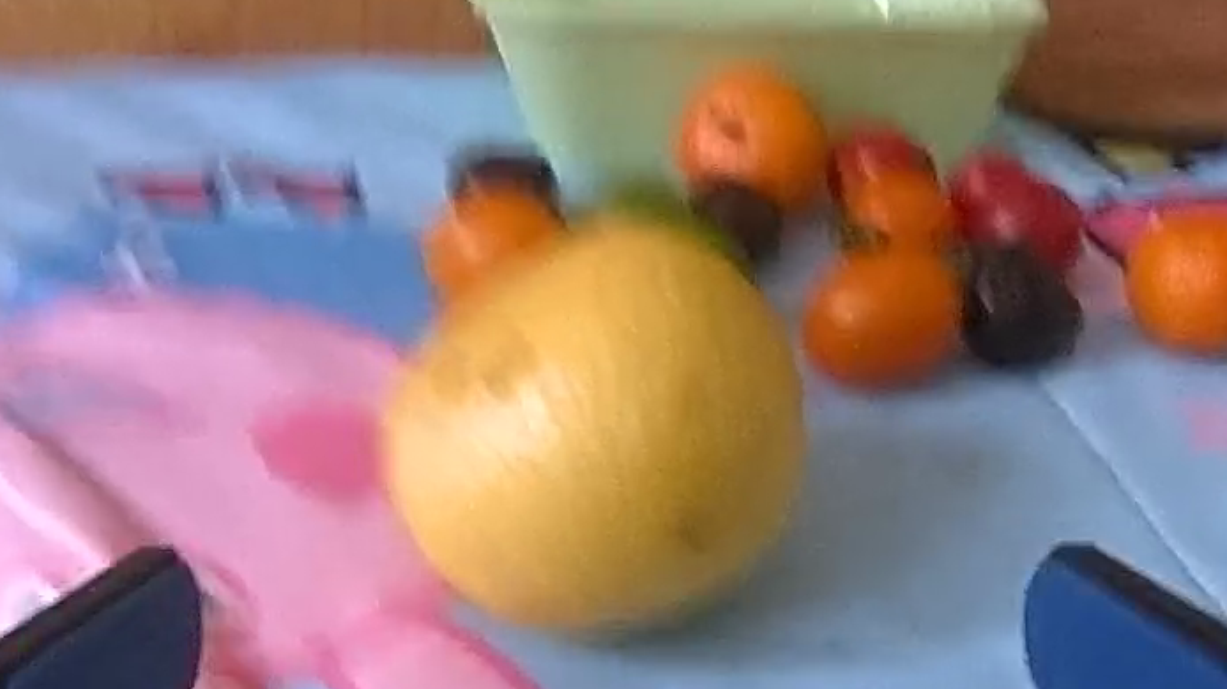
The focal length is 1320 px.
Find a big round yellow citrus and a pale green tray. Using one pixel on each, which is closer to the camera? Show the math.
Big round yellow citrus: at (593, 440), depth ≈ 17.9 cm
Pale green tray: at (612, 16), depth ≈ 35.1 cm
Comparison: 17.9 < 35.1
Answer: big round yellow citrus
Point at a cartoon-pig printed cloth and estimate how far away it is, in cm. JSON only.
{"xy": [2, 336], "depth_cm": 28.3}
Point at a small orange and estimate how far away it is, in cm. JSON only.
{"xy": [1201, 272], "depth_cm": 27.9}
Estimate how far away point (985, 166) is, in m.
0.33
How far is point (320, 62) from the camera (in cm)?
51.6
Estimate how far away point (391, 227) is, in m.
0.35
